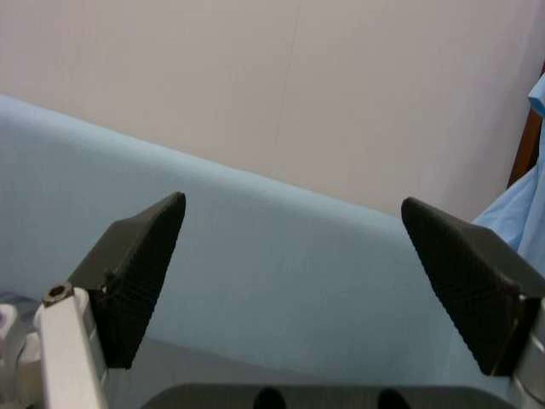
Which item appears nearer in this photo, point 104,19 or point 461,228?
point 461,228

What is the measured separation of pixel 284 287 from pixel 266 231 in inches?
2.93

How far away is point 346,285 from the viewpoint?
445 millimetres

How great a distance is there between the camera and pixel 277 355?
0.453 metres

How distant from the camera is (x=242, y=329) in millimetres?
442

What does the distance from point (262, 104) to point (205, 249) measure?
457 mm

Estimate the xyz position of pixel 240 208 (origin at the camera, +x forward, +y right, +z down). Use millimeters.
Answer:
(417, -45, 2)

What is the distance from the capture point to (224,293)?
0.432 metres

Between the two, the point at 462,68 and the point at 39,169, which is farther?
the point at 462,68

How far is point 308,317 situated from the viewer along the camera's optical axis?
1.472 feet

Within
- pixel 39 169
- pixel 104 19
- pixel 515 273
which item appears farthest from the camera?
pixel 104 19

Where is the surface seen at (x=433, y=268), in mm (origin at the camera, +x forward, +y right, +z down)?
(106, 62, 18)

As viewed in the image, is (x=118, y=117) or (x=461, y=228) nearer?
(x=461, y=228)

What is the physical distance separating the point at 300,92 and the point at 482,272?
760mm

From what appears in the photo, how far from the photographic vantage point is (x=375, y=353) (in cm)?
46.8

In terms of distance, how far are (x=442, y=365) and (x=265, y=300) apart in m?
0.323

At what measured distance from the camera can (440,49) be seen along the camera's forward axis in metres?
0.814

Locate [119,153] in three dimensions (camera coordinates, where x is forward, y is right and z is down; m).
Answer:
(0.404, -0.222, -0.058)

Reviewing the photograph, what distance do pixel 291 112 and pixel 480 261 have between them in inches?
29.50

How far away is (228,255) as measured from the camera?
0.424 m

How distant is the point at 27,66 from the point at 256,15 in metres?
0.592

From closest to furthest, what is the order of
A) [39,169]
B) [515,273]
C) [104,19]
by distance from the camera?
[515,273] → [39,169] → [104,19]

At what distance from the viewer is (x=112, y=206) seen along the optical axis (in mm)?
406
